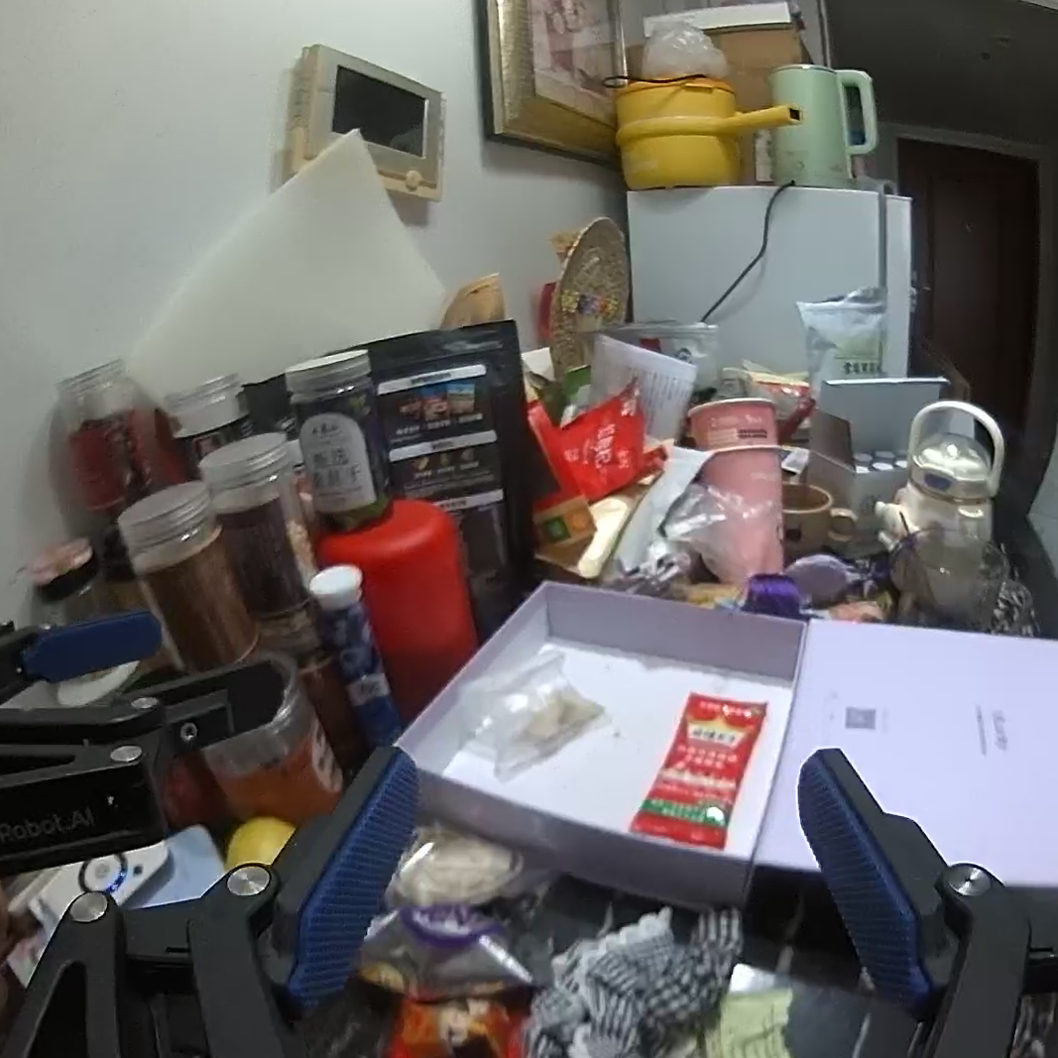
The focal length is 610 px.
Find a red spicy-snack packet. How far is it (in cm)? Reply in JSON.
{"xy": [690, 800], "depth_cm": 36.0}
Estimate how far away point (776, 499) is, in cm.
53.8
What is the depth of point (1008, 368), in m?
2.987
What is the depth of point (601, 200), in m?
1.029
